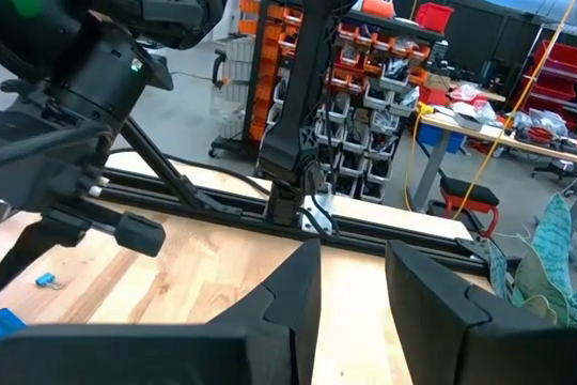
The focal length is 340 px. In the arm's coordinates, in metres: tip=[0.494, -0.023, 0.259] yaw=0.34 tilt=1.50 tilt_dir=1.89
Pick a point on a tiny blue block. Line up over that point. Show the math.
Tiny blue block: at (1, 322)
Where the gripper would land: below the image
Error right in the image ≈ -0.264 m
Error up in the image ≈ 0.151 m
Image right, in the arm's axes = (cos(yaw), sin(yaw)) = (cos(0.34), sin(0.34)) = (0.943, 0.333)
Image up, in the arm's axes = (-sin(yaw), cos(yaw)) = (-0.333, 0.943)
Move = error right × image right + error up × image up = -0.264 × (0.943, 0.333) + 0.151 × (-0.333, 0.943) = (-0.299, 0.054) m
New position = tip + move = (0.494, -0.023) + (-0.299, 0.054) = (0.195, 0.031) m
Length of the move = √((-0.299)² + 0.054²) = 0.304 m
Already lined up (within 0.02 m)? 0.304 ≥ 0.02, so no
